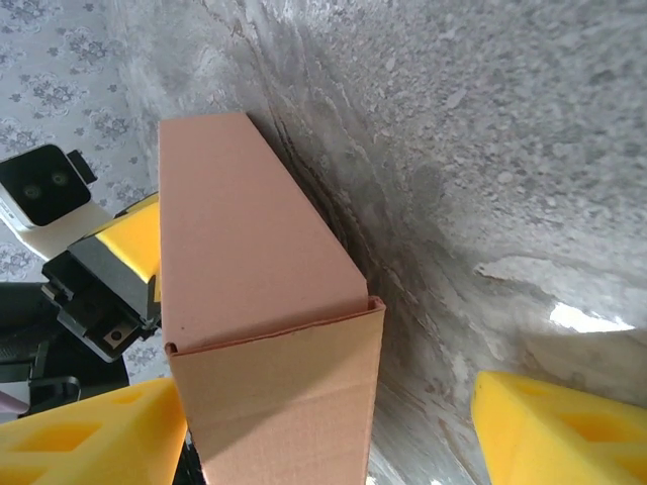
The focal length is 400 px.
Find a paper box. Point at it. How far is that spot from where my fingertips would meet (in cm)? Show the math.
Where the fingertips would meet: pixel (329, 392), depth ≈ 9.3 cm
Paper box: pixel (273, 320), depth ≈ 8.0 cm
Forward = object depth - fingertip depth = 8.0 - 9.3 = -1.3 cm
Right of the fingertips ≈ -1.1 cm
Down from the fingertips ≈ -2.0 cm
Total distance = √(forward² + right² + down²) = √((-1.3)² + (-1.1)² + (-2.0)²) = 2.6 cm
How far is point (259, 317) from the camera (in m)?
0.080
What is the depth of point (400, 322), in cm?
13.1
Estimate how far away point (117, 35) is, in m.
0.486
